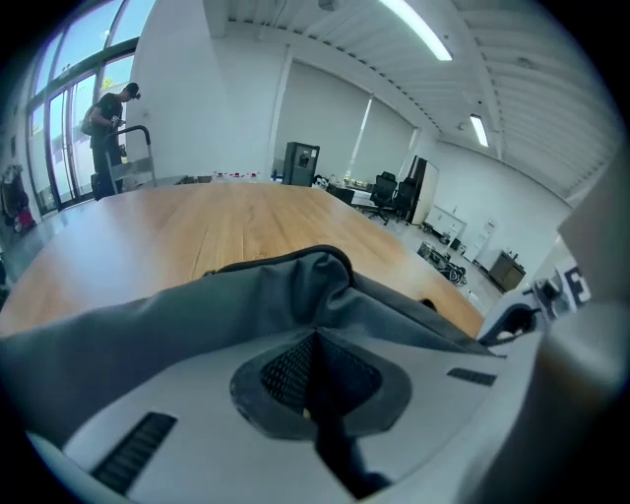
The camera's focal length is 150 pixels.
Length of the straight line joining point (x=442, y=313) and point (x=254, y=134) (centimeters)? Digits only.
280.1
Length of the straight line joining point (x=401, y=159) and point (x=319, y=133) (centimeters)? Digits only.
253.6
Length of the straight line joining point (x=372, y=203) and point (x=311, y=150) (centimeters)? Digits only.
227.7
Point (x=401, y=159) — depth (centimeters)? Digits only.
332.8
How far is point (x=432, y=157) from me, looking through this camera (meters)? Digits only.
3.362
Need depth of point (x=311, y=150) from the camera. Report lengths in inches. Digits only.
72.8
